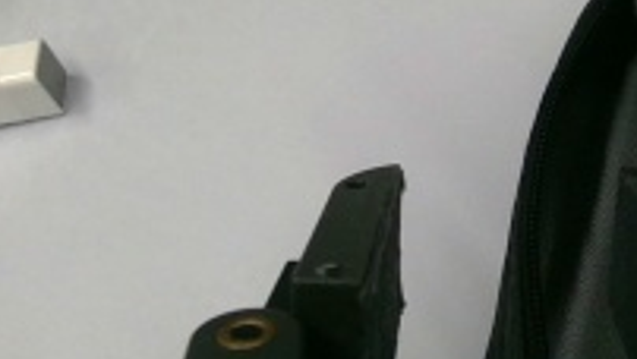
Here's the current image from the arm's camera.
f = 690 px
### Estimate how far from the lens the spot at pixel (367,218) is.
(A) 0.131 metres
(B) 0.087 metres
(B) 0.087 metres

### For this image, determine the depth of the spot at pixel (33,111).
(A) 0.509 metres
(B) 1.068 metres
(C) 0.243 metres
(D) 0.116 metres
(C) 0.243 metres

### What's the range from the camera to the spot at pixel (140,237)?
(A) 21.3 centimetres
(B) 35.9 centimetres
(A) 21.3 centimetres

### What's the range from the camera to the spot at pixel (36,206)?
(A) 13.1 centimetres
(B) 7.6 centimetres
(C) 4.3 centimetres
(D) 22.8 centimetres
(D) 22.8 centimetres

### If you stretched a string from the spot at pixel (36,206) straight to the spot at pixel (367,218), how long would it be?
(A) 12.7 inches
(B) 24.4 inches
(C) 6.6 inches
(C) 6.6 inches

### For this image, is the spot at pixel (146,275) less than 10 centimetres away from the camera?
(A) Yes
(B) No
(B) No

